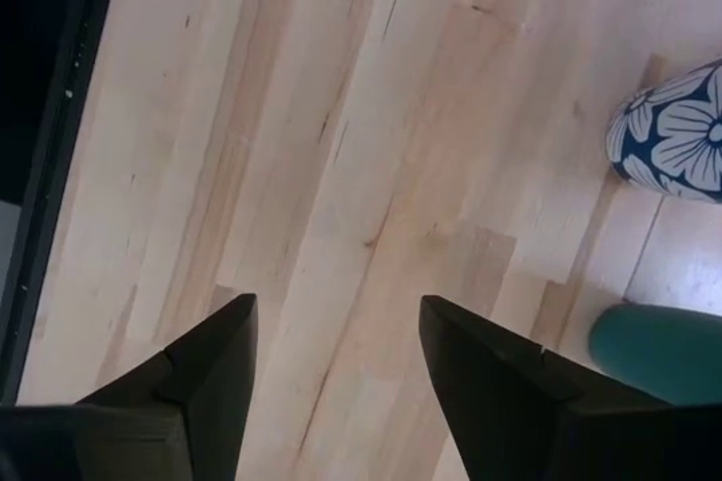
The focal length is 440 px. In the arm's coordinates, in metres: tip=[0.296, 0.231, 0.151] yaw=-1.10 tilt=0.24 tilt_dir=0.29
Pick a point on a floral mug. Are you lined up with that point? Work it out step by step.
Floral mug: pixel (673, 138)
Going straight down, the gripper lands at: (316, 237)
Error right in the picture ≈ 0.182 m
Error up in the picture ≈ 0.056 m
Picture right, in the arm's axes = (cos(yaw), sin(yaw)) = (cos(-1.10), sin(-1.10)) = (0.454, -0.891)
Picture up, in the arm's axes = (-sin(yaw), cos(yaw)) = (0.891, 0.454)
Move = error right × picture right + error up × picture up = 0.182 × (0.454, -0.891) + 0.056 × (0.891, 0.454) = (0.133, -0.137) m
New position = tip + move = (0.296, 0.231) + (0.133, -0.137) = (0.429, 0.094) m
Length of the move = √(0.133² + (-0.137)²) = 0.191 m
Lined up (within 0.02 m)? 0.191 ≥ 0.02, so no
